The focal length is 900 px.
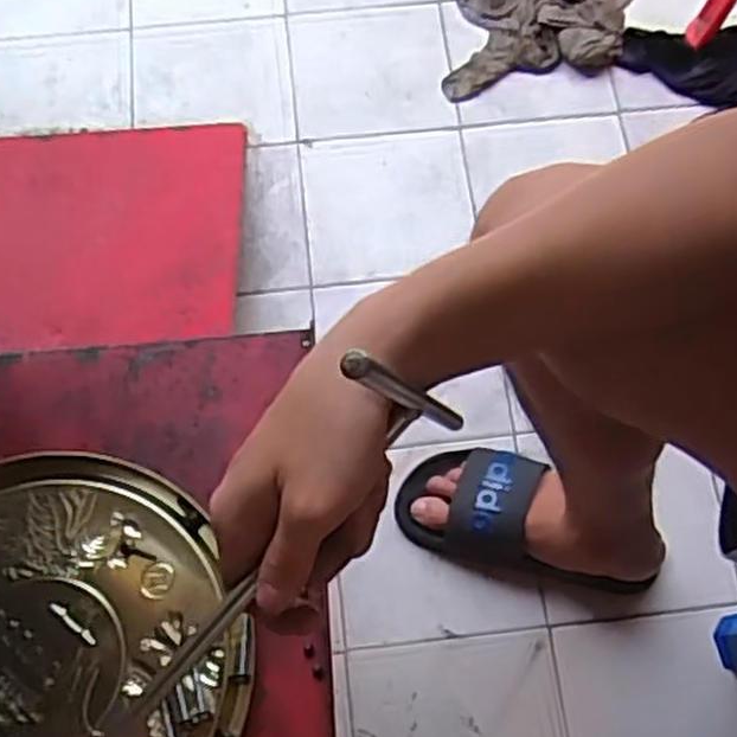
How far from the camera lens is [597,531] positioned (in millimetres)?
774

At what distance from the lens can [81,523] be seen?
589 mm

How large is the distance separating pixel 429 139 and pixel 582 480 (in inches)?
21.75

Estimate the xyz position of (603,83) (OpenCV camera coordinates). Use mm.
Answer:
(293, -354, 1115)

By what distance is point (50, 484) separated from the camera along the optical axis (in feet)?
1.969

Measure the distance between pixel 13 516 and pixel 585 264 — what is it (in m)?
0.408

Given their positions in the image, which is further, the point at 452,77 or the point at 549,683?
the point at 452,77

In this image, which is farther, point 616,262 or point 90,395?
point 90,395

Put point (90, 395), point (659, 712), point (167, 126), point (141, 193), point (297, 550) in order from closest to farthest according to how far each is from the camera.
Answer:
point (297, 550), point (90, 395), point (659, 712), point (141, 193), point (167, 126)

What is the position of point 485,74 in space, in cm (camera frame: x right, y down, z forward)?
(14.7, -36.8, 112.8)

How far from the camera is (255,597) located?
381 millimetres

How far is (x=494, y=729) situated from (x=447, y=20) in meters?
0.854

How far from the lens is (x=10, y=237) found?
946mm

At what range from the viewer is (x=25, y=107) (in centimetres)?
113.9

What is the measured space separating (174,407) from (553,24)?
30.36 inches

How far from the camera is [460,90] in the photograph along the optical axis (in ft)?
3.692

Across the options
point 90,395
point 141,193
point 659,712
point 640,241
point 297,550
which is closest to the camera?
point 297,550

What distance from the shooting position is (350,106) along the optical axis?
112.5cm

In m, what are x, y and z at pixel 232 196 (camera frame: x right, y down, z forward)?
(-0.150, -0.192, 1.013)

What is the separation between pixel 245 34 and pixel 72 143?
269 mm

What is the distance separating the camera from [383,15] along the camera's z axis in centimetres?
118.9

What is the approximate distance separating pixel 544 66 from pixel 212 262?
0.510 metres

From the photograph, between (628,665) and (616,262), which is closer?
(616,262)
